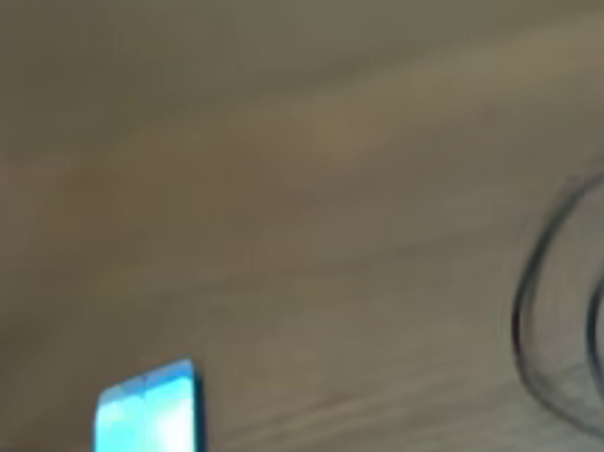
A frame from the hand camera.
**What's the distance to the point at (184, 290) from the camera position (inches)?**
Roughly 26.0 in.

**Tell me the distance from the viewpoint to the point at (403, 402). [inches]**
Roughly 20.9 in.

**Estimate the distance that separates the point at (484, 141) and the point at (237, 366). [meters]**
Roughly 0.216 m.

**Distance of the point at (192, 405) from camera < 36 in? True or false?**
True.

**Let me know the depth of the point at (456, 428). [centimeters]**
Roughly 50.6 cm.

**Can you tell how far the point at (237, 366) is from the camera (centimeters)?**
Roughly 60.4 cm.

